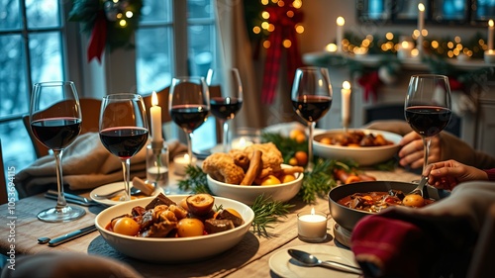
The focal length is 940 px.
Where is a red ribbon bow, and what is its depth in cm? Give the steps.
Location: (277, 48)
Opposite edges: (270, 103), (290, 3)
Size in the image = √((290 − 270)² + (103 − 3)²) = 102 px
Real size ≈ 42.0 cm
Depth = focal length × real size ÷ size in the image = 940 × 42.0 ÷ 102 = 387.1 cm
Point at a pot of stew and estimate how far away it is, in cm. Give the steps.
Location: (375, 199)
Opposite edges: (329, 206), (447, 191)
Size in the image = √((447 − 329)² + (206 − 191)²) = 119 px
Real size ≈ 20.2 cm
Depth = focal length × real size ÷ size in the image = 940 × 20.2 ÷ 119 = 159.6 cm
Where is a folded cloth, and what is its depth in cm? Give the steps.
Location: (82, 166)
Opposite edges: (15, 180), (185, 146)
Size in the image = √((185 − 15)² + (180 − 146)²) = 173 px
Real size ≈ 35.0 cm
Depth = focal length × real size ÷ size in the image = 940 × 35.0 ÷ 173 = 190.2 cm
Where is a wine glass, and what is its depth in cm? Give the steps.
Location: (56, 135)
Opposite edges: (53, 81), (61, 221)
Size in the image = √((61 − 53)² + (221 − 81)²) = 140 px
Real size ≈ 25.0 cm
Depth = focal length × real size ÷ size in the image = 940 × 25.0 ÷ 140 = 167.9 cm
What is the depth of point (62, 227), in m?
1.635
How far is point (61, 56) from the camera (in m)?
3.006
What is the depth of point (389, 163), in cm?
202.8
